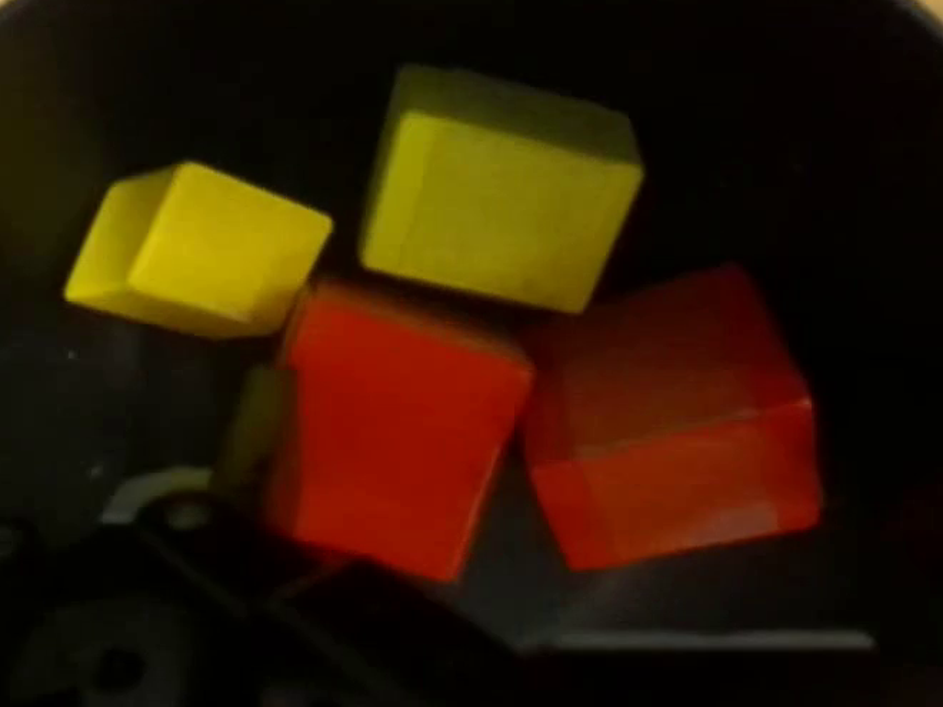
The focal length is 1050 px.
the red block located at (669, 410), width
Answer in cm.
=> roughly 4.1cm
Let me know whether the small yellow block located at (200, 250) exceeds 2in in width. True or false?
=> false
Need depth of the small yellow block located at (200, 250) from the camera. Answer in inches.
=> roughly 5.7in
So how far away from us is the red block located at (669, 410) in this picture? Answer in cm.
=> roughly 15.5cm
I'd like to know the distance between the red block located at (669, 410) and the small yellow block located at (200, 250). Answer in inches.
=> roughly 2.8in
